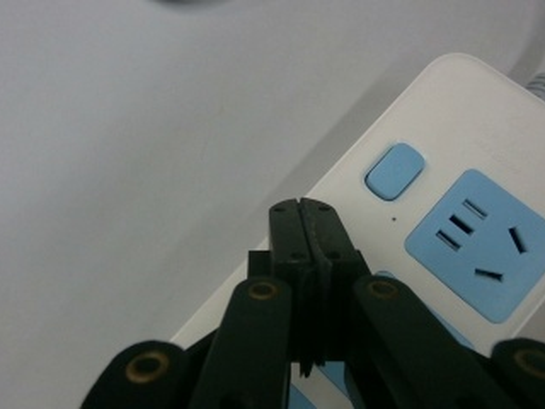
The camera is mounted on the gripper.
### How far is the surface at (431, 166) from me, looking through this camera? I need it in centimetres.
Approximately 11.6 centimetres

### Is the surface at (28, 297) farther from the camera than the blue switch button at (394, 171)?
Yes

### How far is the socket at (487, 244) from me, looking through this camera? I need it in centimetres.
Approximately 10.9 centimetres

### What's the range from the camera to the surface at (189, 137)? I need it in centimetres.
Approximately 15.8 centimetres

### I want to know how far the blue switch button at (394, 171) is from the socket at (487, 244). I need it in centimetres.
Approximately 3.4 centimetres

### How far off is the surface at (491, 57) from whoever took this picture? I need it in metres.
Approximately 0.155 metres

